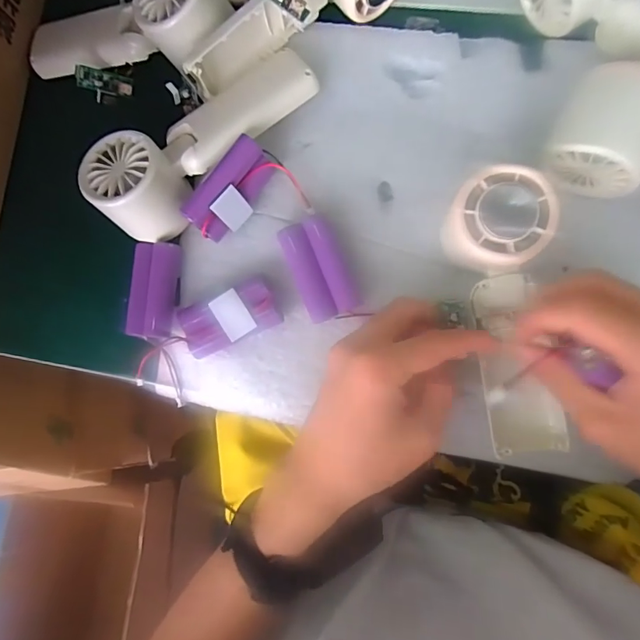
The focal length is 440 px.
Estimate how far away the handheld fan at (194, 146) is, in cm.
29.0
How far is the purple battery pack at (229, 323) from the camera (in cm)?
29.9
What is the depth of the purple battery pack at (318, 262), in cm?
29.4
